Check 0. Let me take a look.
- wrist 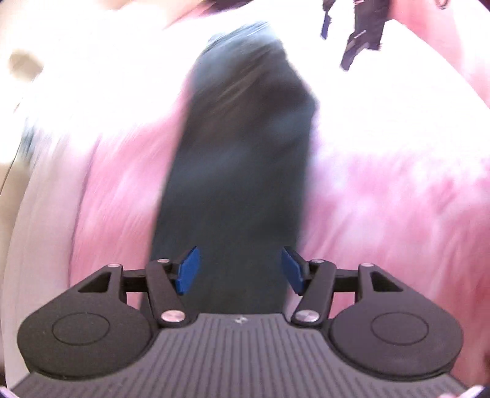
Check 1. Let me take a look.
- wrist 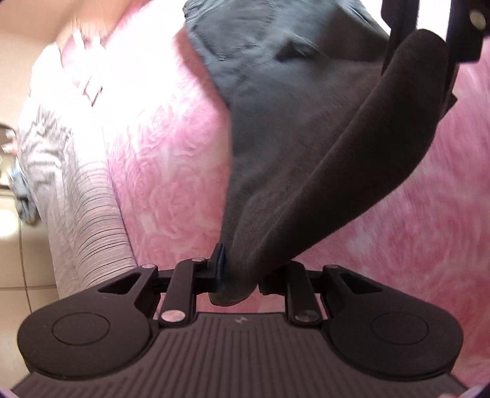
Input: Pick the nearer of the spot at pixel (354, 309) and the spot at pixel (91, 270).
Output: spot at pixel (354, 309)
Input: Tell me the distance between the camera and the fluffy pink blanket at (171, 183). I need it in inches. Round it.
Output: 15
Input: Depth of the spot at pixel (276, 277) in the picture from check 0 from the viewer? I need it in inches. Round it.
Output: 8
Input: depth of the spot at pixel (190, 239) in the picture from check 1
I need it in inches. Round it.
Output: 14
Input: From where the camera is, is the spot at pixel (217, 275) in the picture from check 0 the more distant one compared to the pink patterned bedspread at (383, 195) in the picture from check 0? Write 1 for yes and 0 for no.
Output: 1
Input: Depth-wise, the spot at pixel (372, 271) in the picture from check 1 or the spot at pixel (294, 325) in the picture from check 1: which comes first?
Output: spot at pixel (294, 325) in the picture from check 1
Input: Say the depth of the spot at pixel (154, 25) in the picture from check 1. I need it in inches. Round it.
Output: 20
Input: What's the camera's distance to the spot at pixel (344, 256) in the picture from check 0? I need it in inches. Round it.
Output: 7
